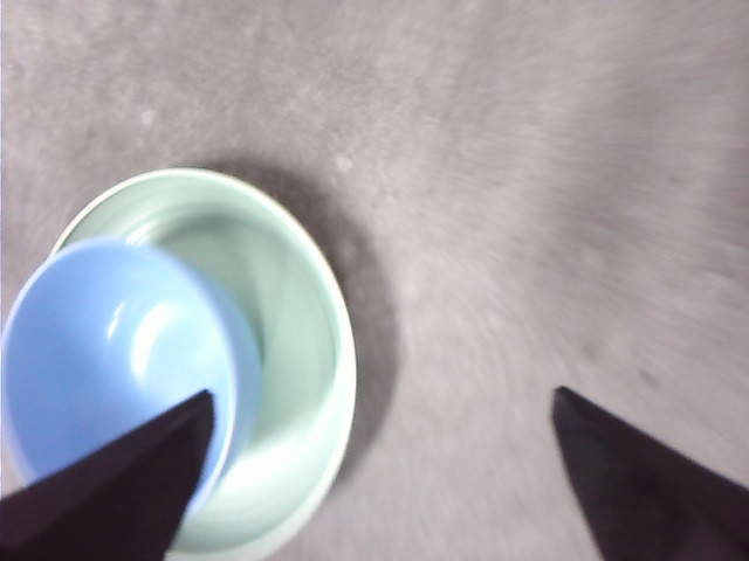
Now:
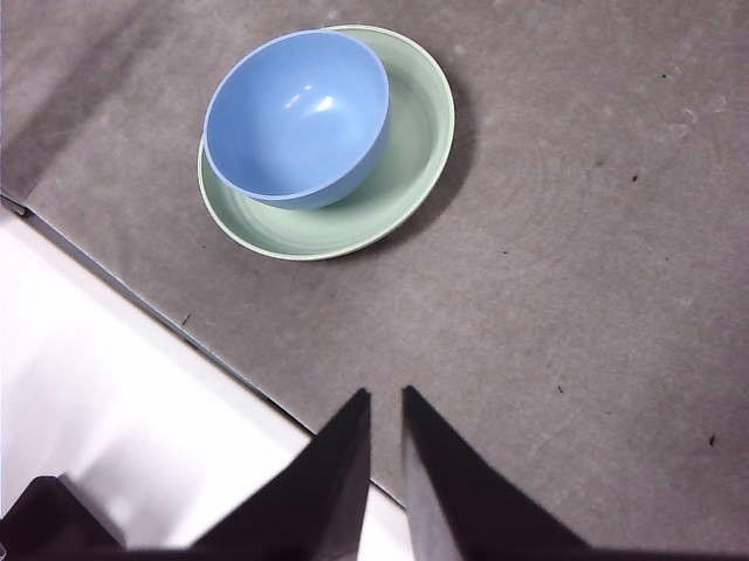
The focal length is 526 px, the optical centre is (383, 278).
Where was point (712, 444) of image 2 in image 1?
out of view
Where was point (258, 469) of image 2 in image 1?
out of view
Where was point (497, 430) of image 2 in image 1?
out of view
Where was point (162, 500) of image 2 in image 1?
out of view
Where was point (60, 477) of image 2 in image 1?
out of view
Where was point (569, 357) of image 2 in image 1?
out of view
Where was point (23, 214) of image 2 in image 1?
out of view
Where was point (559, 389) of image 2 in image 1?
out of view
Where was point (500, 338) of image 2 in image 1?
out of view
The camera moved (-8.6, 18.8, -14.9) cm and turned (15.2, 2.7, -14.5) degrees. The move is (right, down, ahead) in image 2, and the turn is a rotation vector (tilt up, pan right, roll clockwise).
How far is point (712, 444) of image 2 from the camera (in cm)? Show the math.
In image 1: out of view, so can't triangulate
Depth ≈ 28.7 cm
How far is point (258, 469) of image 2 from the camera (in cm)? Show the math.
In image 1: out of view, so can't triangulate
Depth ≈ 34.2 cm
